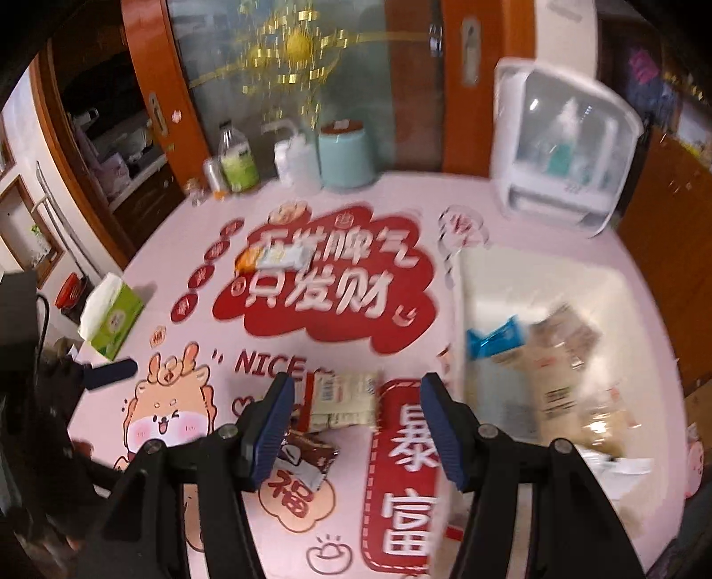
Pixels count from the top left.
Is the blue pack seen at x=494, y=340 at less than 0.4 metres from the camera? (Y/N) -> Y.
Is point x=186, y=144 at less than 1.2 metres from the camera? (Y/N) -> Y.
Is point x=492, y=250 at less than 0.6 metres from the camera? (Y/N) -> Y.
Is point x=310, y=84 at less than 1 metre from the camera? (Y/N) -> Y.
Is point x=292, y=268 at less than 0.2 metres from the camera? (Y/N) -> N.
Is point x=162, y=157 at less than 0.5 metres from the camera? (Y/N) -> N.
